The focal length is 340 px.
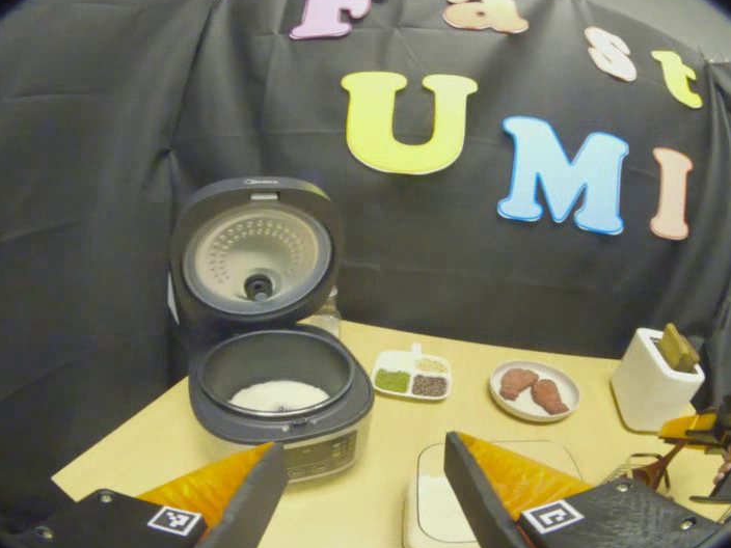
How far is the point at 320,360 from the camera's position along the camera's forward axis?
1.763ft

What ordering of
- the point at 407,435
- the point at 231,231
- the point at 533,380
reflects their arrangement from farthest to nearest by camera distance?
1. the point at 533,380
2. the point at 407,435
3. the point at 231,231

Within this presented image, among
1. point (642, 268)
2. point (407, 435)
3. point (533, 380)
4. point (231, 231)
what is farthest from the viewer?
point (642, 268)

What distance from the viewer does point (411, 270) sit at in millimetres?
951

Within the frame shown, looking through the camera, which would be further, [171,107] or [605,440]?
[171,107]

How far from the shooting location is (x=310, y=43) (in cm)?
81.1

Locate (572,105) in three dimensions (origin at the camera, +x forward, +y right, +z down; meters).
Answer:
(0.709, 0.601, -0.568)

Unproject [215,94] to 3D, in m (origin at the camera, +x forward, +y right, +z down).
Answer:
(0.871, -0.495, -0.682)

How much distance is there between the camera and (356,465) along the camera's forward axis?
0.444m

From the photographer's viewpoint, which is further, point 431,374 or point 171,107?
point 171,107

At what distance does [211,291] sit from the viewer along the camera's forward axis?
47.3 cm

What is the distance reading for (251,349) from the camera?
516 mm

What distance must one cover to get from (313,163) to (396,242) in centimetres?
35.9

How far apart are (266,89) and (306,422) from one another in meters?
1.044

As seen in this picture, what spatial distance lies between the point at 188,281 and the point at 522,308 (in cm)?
87.9

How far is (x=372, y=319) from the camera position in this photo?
1015mm

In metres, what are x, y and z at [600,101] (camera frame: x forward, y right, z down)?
(0.675, 0.703, -0.602)

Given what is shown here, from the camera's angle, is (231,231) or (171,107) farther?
(171,107)

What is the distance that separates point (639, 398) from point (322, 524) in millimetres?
664

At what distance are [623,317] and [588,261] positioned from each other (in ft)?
0.892

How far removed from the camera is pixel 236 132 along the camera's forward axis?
2.975 feet

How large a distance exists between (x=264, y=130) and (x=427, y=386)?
0.932 m

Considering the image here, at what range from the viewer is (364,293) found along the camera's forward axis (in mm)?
999
